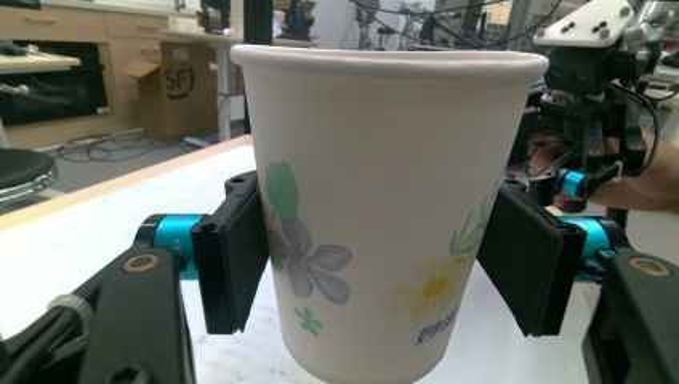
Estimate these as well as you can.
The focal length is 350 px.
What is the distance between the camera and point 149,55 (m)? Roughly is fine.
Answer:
Its depth is about 2.53m.
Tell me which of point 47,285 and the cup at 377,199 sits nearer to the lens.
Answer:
The cup at 377,199 is nearer the lens.
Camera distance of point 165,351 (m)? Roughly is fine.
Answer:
About 0.05m.
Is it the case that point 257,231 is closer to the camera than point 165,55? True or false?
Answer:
true
